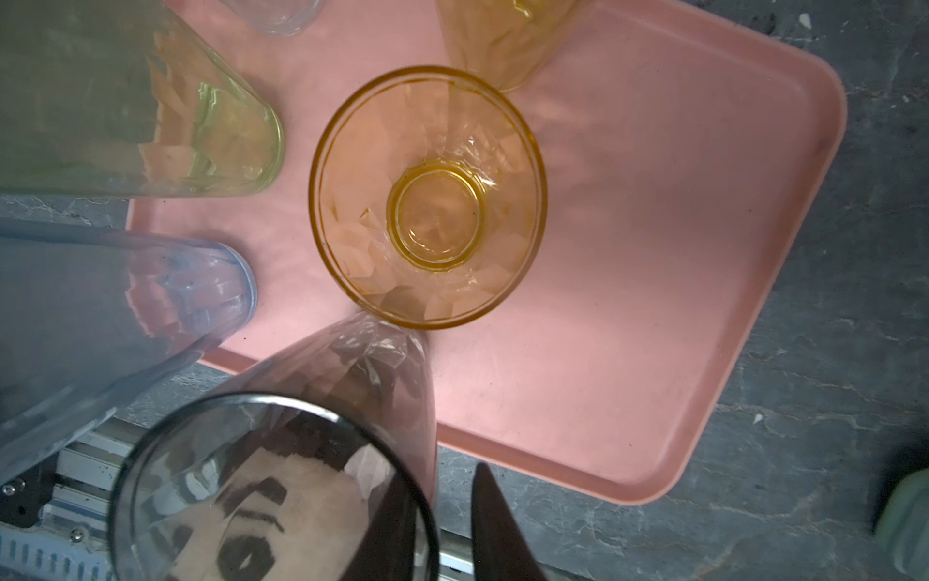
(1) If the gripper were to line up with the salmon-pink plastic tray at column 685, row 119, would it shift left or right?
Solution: Right.
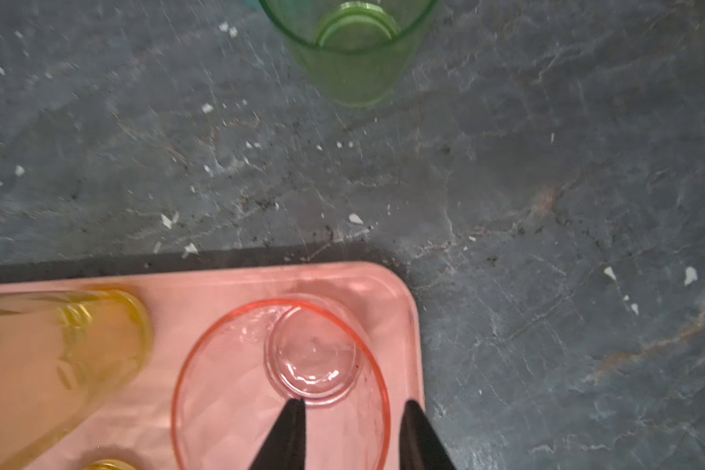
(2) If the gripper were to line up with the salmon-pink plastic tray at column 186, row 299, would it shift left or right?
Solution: Left.
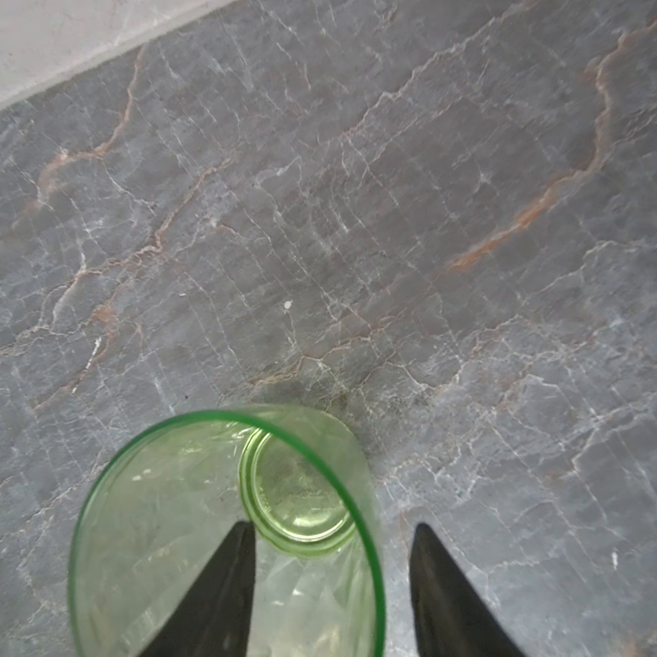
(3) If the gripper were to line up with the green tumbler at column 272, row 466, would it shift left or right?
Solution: Left.
